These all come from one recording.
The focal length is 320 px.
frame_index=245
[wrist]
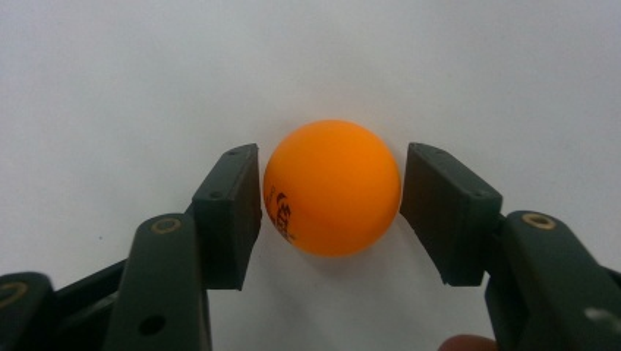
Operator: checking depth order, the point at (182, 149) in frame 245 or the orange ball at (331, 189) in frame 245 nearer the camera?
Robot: the orange ball at (331, 189) in frame 245
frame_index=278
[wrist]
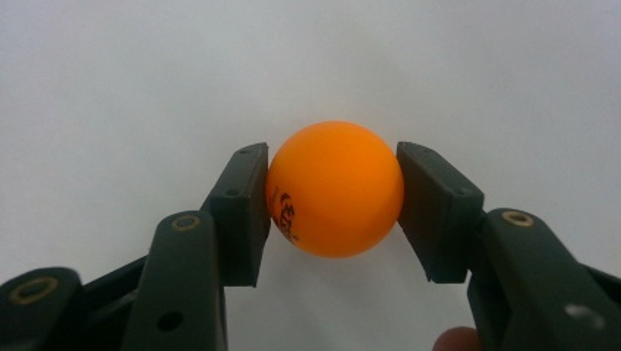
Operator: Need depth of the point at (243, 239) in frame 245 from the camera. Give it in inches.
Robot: ~3 in
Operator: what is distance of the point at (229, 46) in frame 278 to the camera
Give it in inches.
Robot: ~5 in
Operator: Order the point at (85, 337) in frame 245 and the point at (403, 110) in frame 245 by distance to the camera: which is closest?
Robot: the point at (85, 337) in frame 245
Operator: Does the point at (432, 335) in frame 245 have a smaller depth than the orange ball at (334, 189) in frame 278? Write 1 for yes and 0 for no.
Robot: 0
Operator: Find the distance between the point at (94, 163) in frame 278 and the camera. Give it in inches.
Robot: ~6 in
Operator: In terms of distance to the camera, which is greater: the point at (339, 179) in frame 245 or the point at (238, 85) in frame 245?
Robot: the point at (238, 85) in frame 245
